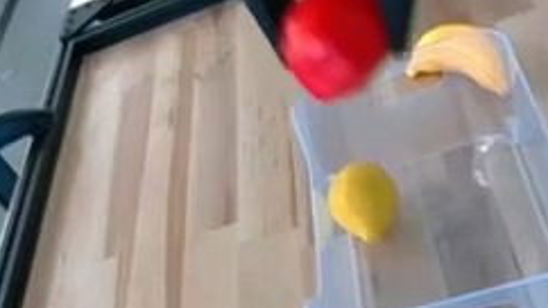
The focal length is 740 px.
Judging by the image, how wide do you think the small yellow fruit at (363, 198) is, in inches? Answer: 2.0
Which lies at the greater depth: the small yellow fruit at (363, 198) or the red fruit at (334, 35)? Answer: small yellow fruit
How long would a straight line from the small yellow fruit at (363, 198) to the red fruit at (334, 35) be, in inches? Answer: 6.0
